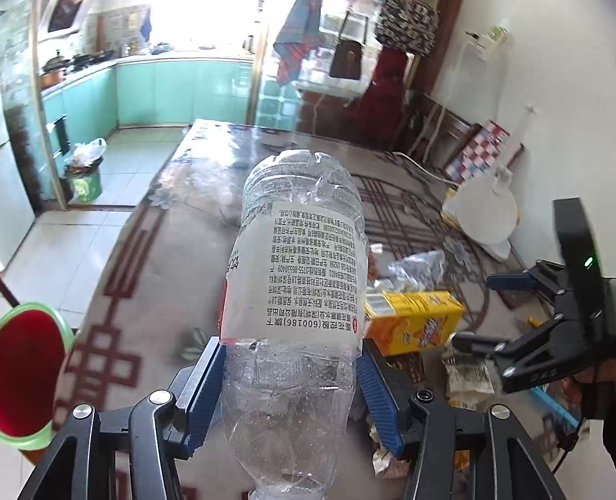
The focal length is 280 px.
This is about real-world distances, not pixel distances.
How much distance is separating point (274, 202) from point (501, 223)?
61.5 cm

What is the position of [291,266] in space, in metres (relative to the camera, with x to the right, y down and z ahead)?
(-0.005, 0.005, 0.089)

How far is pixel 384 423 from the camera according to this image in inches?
2.86

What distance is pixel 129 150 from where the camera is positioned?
1.921 metres

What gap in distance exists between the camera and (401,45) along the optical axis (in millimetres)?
858

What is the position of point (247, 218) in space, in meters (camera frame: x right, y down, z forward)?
(-0.022, -0.012, 0.101)

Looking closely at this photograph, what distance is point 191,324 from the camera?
0.282m

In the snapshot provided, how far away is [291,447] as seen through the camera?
0.263ft

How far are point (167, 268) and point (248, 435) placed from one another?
0.299 metres

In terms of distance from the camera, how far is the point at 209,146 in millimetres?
588

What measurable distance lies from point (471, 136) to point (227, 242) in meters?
0.857

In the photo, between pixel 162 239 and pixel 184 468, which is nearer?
pixel 184 468

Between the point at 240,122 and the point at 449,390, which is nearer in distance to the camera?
the point at 449,390

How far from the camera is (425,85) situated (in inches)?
40.49

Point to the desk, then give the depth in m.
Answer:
[150,287], 0.301 m

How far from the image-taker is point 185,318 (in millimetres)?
286

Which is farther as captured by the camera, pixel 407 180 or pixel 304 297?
pixel 407 180

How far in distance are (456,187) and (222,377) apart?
0.880 meters
